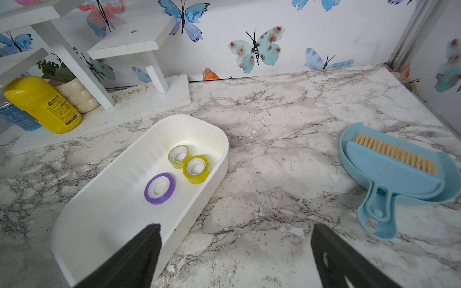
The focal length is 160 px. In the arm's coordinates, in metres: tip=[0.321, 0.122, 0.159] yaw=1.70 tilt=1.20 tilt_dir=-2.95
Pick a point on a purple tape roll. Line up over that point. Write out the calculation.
Purple tape roll: pixel (157, 193)
Going straight down, the gripper lands at: (248, 269)
Error right in the picture ≈ -0.152 m
Error up in the picture ≈ 0.100 m
Picture right, in the arm's axes = (cos(yaw), sin(yaw)) = (cos(1.70), sin(1.70)) = (-0.129, 0.992)
Picture up, in the arm's axes = (-sin(yaw), cos(yaw)) = (-0.992, -0.129)
Move = error right × picture right + error up × picture up = -0.152 × (-0.129, 0.992) + 0.100 × (-0.992, -0.129) = (-0.080, -0.164) m
New position = tip + move = (0.321, 0.122) + (-0.080, -0.164) = (0.241, -0.042) m
Distance to move = √((-0.080)² + (-0.164)²) = 0.182 m
Lined up already (within 0.02 m)? 0.182 ≥ 0.02, so no
